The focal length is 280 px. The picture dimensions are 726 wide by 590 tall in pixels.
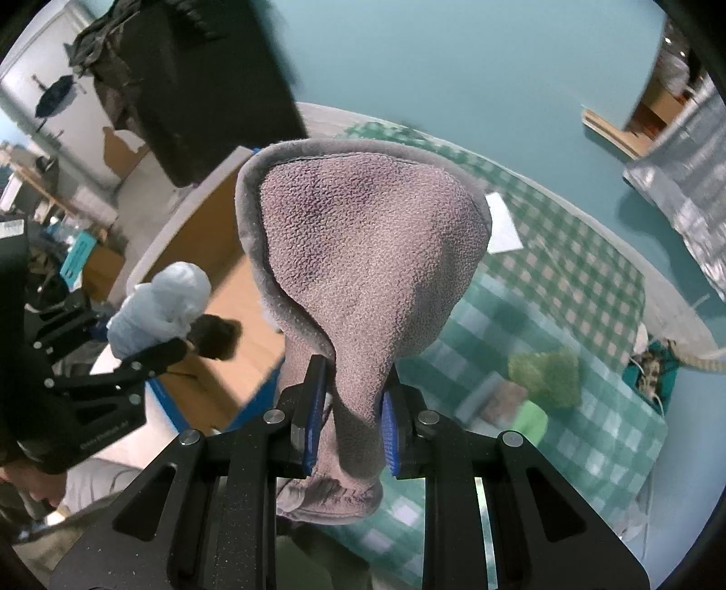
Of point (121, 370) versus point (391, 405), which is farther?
point (121, 370)

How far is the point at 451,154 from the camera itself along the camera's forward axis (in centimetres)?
75.6

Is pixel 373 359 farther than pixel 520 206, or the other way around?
pixel 520 206

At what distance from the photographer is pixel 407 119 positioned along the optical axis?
772mm

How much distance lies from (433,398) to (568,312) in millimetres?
577

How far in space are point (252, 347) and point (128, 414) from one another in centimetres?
25.5

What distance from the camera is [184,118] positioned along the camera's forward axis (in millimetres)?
635

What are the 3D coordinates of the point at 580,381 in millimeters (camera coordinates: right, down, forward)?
(298, 115, 261)

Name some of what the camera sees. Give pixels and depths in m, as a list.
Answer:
- gray slipper (363, 253): 0.090 m
- checked cloth (567, 290): 0.607 m

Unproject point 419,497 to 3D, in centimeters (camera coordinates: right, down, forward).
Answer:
(7.9, 23.9, 25.7)

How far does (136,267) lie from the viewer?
0.44 meters

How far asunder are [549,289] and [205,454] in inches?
31.55

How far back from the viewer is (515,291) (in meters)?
0.63

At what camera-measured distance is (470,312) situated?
32.0 cm

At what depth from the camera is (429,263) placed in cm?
8.5

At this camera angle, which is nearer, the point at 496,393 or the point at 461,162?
the point at 496,393

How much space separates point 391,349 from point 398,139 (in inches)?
35.56

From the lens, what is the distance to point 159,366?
0.14 meters
